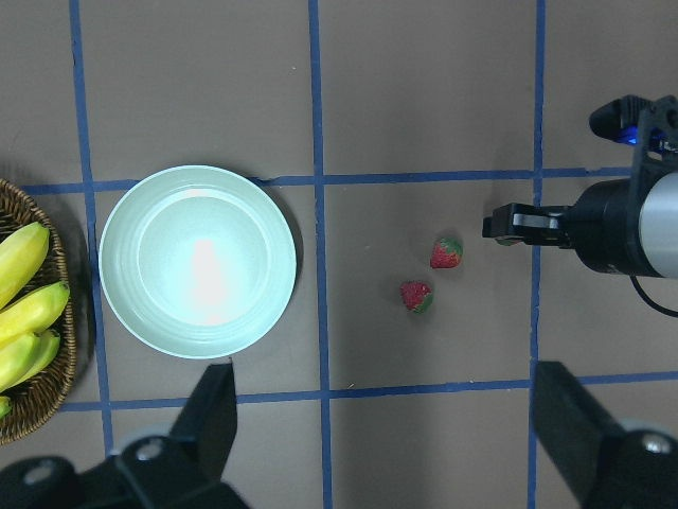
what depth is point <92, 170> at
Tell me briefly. The camera sees point <92, 170> at a depth of 0.508 meters.
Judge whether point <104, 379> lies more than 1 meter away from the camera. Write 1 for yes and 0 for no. 0
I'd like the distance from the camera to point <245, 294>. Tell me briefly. By my estimate, point <245, 294> is 0.524 meters from the camera.
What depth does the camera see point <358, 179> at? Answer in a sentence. The distance from the camera to point <358, 179> comes out to 0.527 meters.
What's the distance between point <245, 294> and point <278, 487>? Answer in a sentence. The real-world distance between point <245, 294> and point <278, 487> is approximately 0.225 meters.
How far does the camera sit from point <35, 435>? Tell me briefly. The distance from the camera to point <35, 435> is 0.534 meters.
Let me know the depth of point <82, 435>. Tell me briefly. The depth of point <82, 435> is 0.537 meters.
